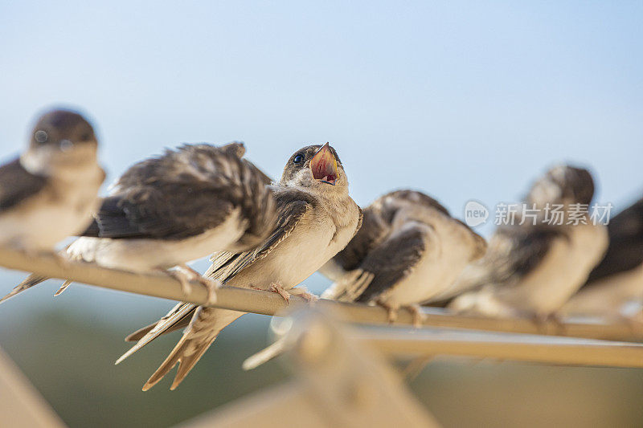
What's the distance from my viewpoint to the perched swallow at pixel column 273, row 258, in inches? 15.7in
